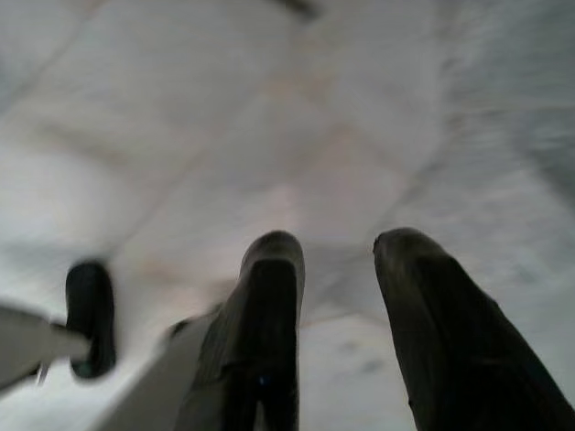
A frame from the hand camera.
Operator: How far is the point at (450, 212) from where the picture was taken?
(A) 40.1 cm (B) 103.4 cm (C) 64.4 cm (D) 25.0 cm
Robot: (C)
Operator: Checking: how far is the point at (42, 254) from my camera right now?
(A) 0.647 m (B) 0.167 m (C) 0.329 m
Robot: (A)
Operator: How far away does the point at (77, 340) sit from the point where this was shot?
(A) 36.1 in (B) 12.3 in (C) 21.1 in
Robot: (C)
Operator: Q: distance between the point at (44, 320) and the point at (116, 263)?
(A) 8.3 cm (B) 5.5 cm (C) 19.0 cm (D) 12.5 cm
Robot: (C)
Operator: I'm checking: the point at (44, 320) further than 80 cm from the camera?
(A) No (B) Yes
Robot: (A)
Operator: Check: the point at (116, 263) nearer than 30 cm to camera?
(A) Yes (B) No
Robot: (B)
